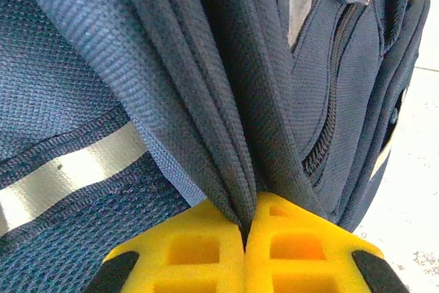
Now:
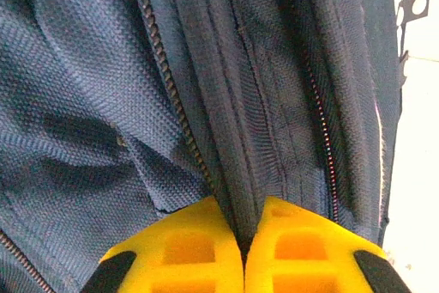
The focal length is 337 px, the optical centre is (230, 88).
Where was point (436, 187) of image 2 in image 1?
[435, 203]
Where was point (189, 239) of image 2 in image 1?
moved
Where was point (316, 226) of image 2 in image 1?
on the gripper
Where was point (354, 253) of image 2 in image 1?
on the gripper
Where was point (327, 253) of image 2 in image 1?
on the gripper
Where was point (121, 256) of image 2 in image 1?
on the gripper
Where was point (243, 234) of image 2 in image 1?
on the gripper
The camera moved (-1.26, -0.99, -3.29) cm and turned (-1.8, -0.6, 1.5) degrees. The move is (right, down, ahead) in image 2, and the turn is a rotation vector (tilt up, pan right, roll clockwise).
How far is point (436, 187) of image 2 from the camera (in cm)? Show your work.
In image 1: (435, 203)
Lens distortion: small
Corrected for the turn = (435, 203) rotated by (1.8, 0.6, -1.5) degrees = (441, 187)
Shift in x = 441 − 436 = 5 px, too small to triangulate
Estimated depth ≈ 67.2 cm
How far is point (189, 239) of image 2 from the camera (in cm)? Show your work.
In image 1: it moved, so can't triangulate
Estimated depth ≈ 7.1 cm
